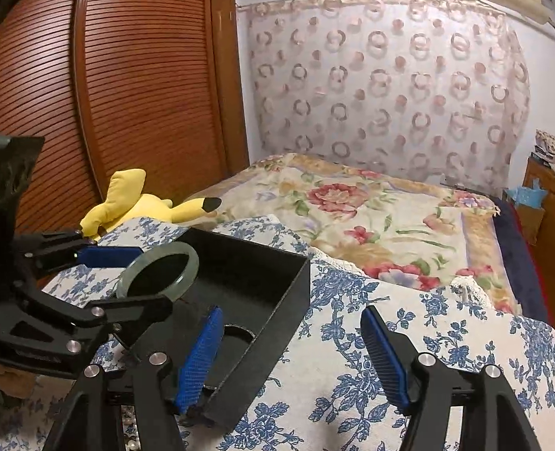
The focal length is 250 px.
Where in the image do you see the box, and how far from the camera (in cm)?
(262, 338), 13.2 cm

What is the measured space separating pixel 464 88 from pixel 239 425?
2.055m

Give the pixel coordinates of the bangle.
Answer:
(190,262)

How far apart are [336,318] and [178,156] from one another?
3.543ft

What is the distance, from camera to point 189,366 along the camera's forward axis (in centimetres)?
7.1

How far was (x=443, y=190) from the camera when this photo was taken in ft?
3.338

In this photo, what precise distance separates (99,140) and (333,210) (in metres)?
0.938

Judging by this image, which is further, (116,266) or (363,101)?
(363,101)

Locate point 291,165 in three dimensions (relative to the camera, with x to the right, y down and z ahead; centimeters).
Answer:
(7.3, -32.6, 130.3)

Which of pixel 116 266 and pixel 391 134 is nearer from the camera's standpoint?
pixel 116 266

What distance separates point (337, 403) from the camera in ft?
0.423

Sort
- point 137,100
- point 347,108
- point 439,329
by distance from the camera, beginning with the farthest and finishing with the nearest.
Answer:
point 347,108, point 137,100, point 439,329

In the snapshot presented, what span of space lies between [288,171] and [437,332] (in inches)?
45.52

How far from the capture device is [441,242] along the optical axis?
2.274 ft

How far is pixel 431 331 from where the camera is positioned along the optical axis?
163mm

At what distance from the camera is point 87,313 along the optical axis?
8.8 centimetres

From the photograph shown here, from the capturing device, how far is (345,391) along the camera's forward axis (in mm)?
136

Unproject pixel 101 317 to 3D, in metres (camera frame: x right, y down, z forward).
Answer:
(-0.090, 0.043, 0.094)

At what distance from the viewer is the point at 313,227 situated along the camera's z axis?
0.827 meters
